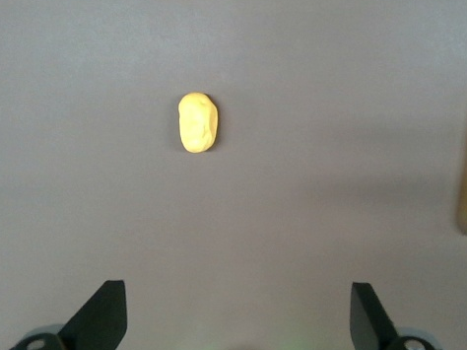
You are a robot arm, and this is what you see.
Q1. Check whether the potato lies right of the TCP. Answer in JSON.
A1. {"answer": false}

Q2. Ignoring left-right and up-down, how far ahead of the fingers along the approach axis is the potato in metres? Answer in JSON.
A2. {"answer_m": 0.424}

